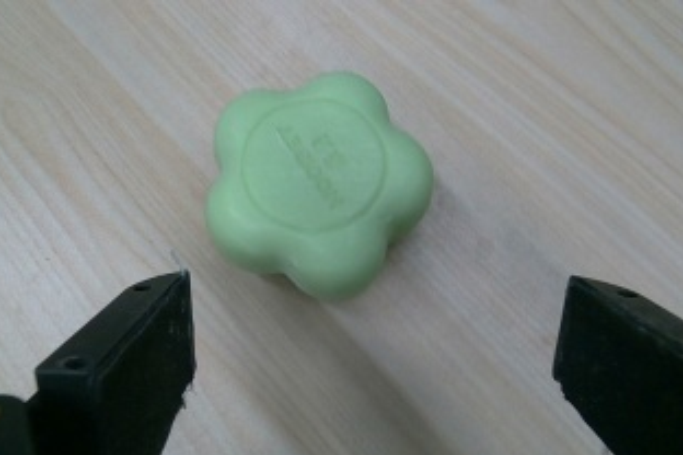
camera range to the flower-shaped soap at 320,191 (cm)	12.6
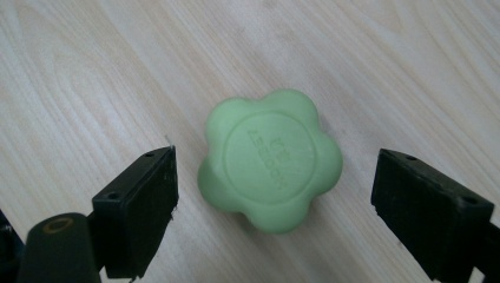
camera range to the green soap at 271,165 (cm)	10.6
